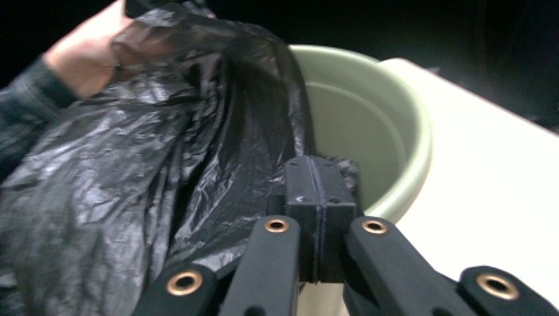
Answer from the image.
Q: Quick one: depth of the spot at [514, 252], in centimetres?
A: 28.9
Q: Is the spot at [82, 69] located more distant from the camera compared to the spot at [415, 171]? Reply YES or NO.
A: YES.
Q: Find the distance between the spot at [74, 61] and the camera. I need it in centimetres.
A: 30.8
Q: How far is the spot at [315, 53] from where the picture was taken, in centimetres?
A: 23.6
Q: what is distance of the spot at [534, 182] to the camera
I need it in centimetres.
A: 34.6
Q: depth of the spot at [467, 24]
I need it in centimetres.
A: 132.9
